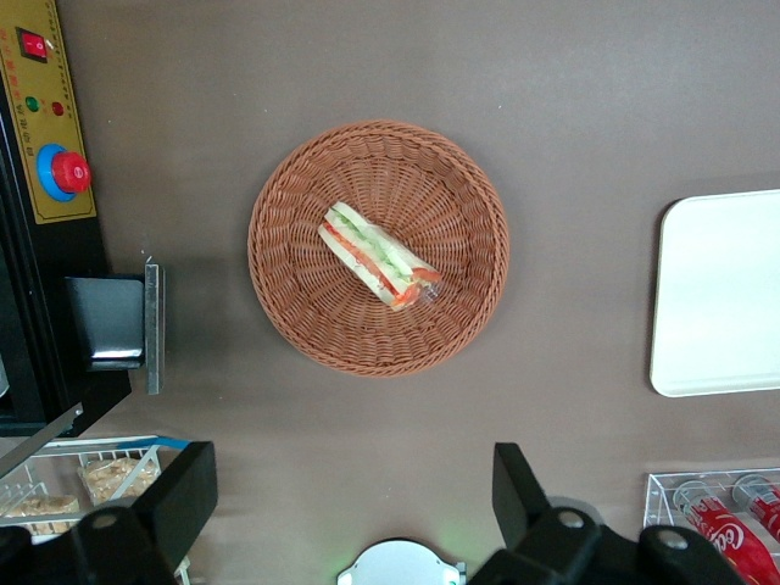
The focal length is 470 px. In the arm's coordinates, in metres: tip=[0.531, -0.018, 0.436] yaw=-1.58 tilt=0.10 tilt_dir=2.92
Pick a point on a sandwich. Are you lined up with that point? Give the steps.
Sandwich: pixel (374, 256)
Going straight down, the gripper lands at: (386, 264)
Error right in the image ≈ -0.012 m
Error up in the image ≈ 0.006 m
Image right, in the arm's axes = (cos(yaw), sin(yaw)) = (cos(-1.58), sin(-1.58)) = (-0.009, -1.000)
Image up, in the arm's axes = (-sin(yaw), cos(yaw)) = (1.000, -0.009)
Move = error right · image right + error up · image up = -0.012 · (-0.009, -1.000) + 0.006 · (1.000, -0.009) = (0.006, 0.012) m
New position = tip + move = (0.531, -0.018) + (0.006, 0.012) = (0.537, -0.006) m
Distance to move = √(0.006² + 0.012²) = 0.013 m
Lined up (within 0.02 m)? 0.013 < 0.02, so yes
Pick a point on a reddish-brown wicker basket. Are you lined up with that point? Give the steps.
Reddish-brown wicker basket: pixel (469, 312)
Going straight down, the gripper lands at: (386, 264)
Error right in the image ≈ 0.097 m
Error up in the image ≈ -0.073 m
Image right, in the arm's axes = (cos(yaw), sin(yaw)) = (cos(-1.58), sin(-1.58)) = (-0.009, -1.000)
Image up, in the arm's axes = (-sin(yaw), cos(yaw)) = (1.000, -0.009)
Move = error right · image right + error up · image up = 0.097 · (-0.009, -1.000) + (-0.073) · (1.000, -0.009) = (-0.074, -0.096) m
New position = tip + move = (0.531, -0.018) + (-0.074, -0.096) = (0.457, -0.114) m
Distance to move = √((-0.074)² + (-0.096)²) = 0.121 m
Lined up (within 0.02 m)? 0.121 ≥ 0.02, so no
